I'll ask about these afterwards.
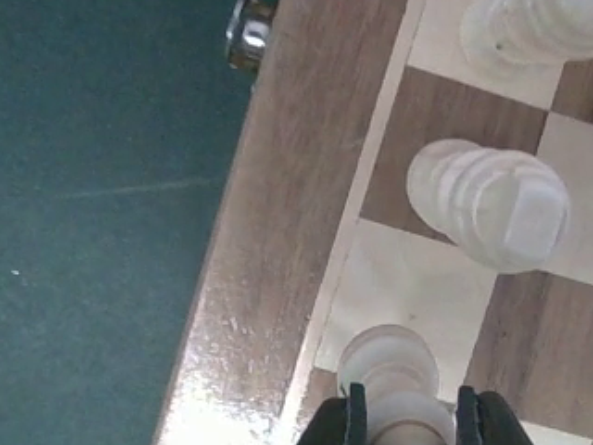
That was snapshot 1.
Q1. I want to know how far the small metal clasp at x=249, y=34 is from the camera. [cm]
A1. 14.3 cm

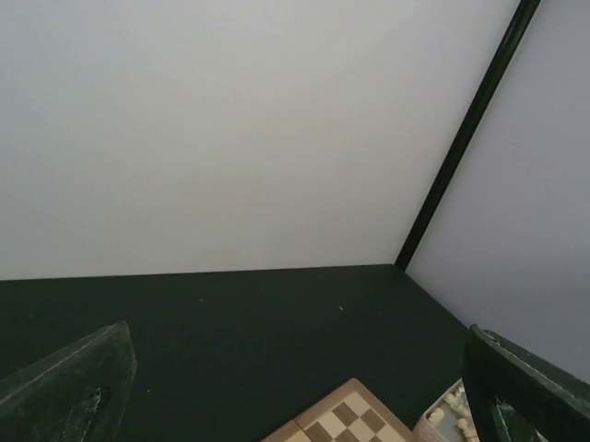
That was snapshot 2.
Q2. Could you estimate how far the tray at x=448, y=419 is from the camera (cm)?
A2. 59.2 cm

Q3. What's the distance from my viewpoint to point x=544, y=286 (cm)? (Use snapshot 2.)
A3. 78.5 cm

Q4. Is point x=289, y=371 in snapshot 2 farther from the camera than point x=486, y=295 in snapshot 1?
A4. yep

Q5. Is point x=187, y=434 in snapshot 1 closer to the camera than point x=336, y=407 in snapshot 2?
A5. yep

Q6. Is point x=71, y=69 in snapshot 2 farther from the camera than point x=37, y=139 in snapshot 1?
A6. yep

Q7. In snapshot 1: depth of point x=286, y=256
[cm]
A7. 14.2 cm

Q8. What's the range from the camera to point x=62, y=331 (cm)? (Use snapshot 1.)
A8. 16.9 cm

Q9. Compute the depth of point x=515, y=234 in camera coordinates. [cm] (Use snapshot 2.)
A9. 83.9 cm

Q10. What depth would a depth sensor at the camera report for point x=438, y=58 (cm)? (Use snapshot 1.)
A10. 13.5 cm

